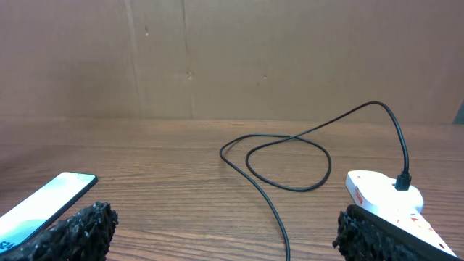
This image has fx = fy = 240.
1. For alignment with the phone @ <40, 209>, would you move the gripper left or right?
left
2. How far laterally do the gripper fingers have to travel to be aligned with the connector @ <403, 180>? [inches]
right 8.1 in
3. How far to go forward till I'm level with the connector @ <403, 180>? [inches]
about 6.2 in
